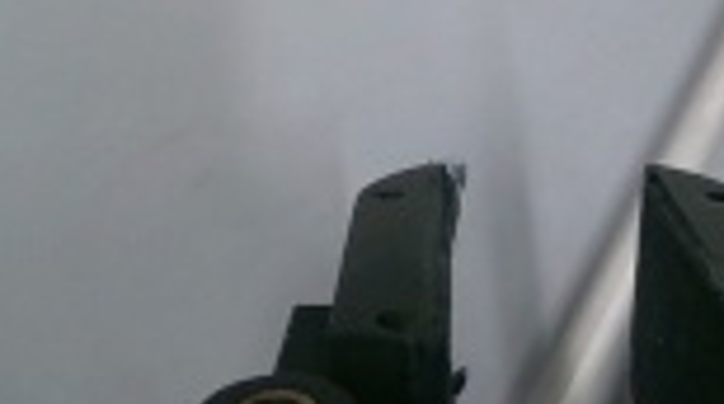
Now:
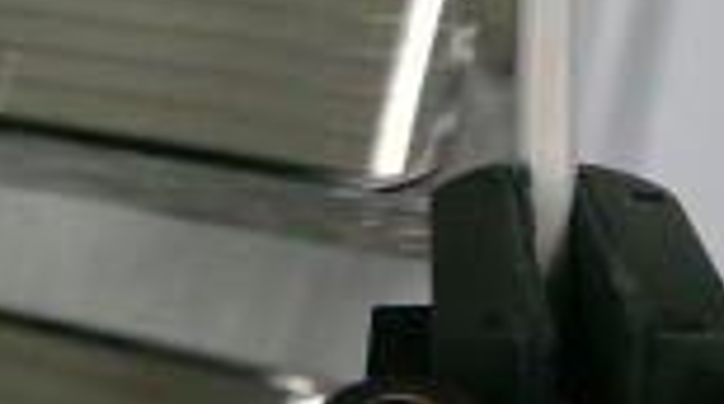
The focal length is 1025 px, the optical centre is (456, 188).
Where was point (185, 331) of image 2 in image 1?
out of view
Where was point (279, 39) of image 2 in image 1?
out of view
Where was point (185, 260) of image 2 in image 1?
out of view
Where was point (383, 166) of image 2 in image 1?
out of view
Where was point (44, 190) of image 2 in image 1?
out of view
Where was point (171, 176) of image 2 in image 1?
out of view
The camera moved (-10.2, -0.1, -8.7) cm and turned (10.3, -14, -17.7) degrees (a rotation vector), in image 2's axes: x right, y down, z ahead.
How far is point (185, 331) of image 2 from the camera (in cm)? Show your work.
Same point in image 1: out of view, so can't triangulate
Estimated depth: about 26.1 cm
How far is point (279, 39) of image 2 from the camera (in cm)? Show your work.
Same point in image 1: out of view, so can't triangulate
Estimated depth: about 27.7 cm
